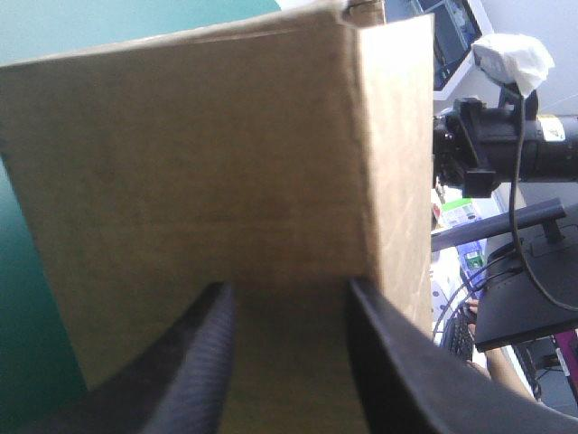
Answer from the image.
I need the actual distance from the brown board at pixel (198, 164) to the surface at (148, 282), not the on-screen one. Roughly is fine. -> about 4 centimeters
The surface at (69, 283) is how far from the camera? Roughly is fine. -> about 14 centimeters
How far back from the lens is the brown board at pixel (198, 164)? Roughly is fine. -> about 11 centimeters
